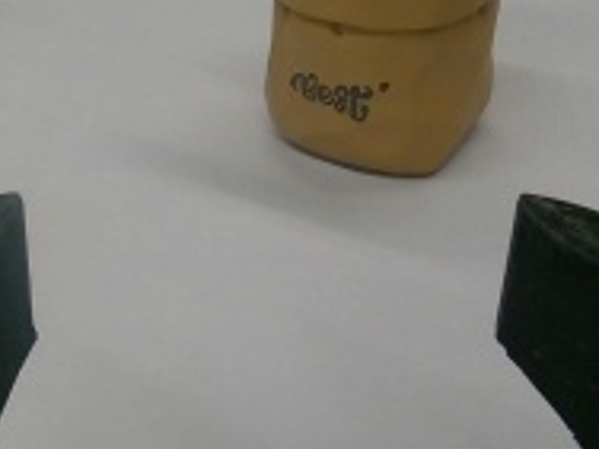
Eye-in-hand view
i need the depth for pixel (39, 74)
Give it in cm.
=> ~34.0 centimetres.
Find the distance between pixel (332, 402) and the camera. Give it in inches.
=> ~7.4 inches.
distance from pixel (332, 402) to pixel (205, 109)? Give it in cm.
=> ~15.9 centimetres.
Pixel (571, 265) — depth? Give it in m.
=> ~0.087 metres.
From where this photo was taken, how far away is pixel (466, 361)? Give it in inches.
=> ~7.7 inches.
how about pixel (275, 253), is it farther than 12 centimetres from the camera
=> Yes.
